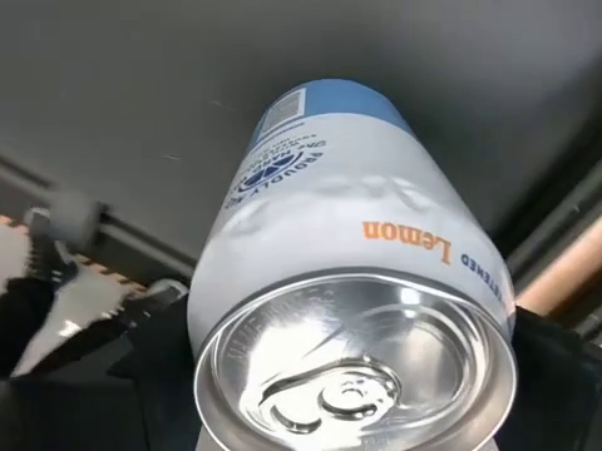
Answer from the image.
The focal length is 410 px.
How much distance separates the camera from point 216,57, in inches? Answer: About 7.2 inches
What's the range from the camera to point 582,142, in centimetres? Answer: About 18.6 centimetres
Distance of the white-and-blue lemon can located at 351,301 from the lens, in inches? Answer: About 2.7 inches
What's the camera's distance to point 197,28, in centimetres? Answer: About 17.8 centimetres
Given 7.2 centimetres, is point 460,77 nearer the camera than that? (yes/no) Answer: No
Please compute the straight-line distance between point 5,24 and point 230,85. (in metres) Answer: About 0.105 metres
